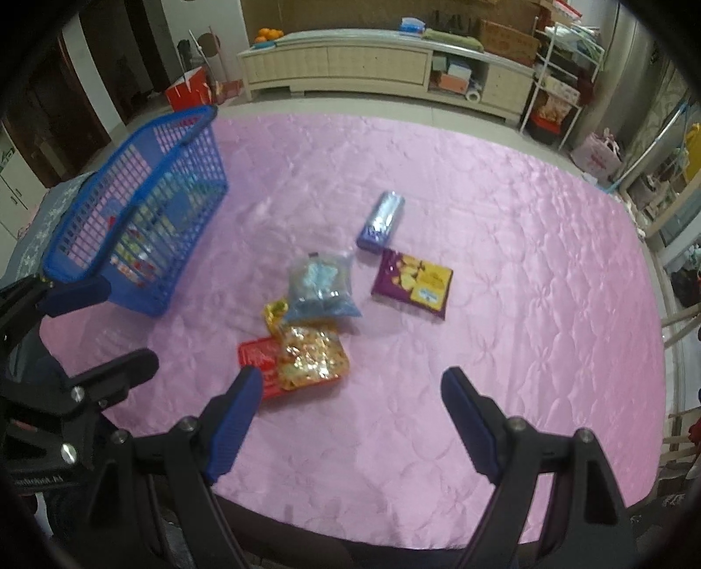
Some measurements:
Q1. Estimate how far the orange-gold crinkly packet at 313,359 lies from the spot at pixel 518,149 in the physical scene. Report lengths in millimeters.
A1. 1453 millimetres.

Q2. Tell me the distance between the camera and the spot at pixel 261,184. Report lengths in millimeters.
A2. 324 millimetres.

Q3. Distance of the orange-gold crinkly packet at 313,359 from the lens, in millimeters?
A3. 214 millimetres.

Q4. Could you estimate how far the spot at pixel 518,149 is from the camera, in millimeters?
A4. 1028 millimetres.

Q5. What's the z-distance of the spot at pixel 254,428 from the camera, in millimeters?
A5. 203 millimetres.

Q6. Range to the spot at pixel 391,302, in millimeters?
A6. 248 millimetres.

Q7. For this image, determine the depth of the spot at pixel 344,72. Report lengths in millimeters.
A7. 1095 millimetres.

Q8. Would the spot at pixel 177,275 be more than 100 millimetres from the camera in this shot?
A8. Yes.

